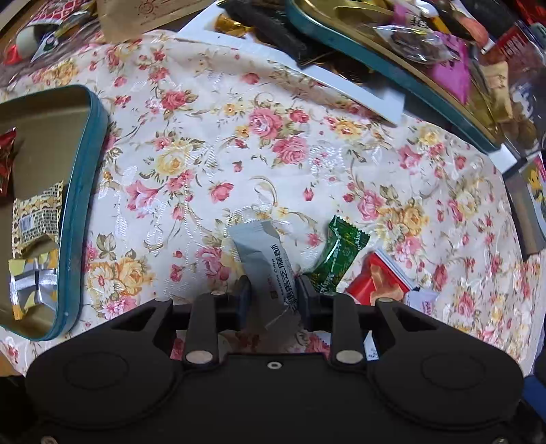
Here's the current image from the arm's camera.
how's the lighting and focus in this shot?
it's evenly lit and mostly clear, though a little soft in places.
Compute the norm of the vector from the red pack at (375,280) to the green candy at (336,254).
0.03 meters
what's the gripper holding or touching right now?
a grey sachet
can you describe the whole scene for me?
a black gripper is reaching over a floral tablecloth with a few small wrapped packets on it. there's a teal-rimmed container with some packets on the left, and another one full of colourful wrappers at the top right.
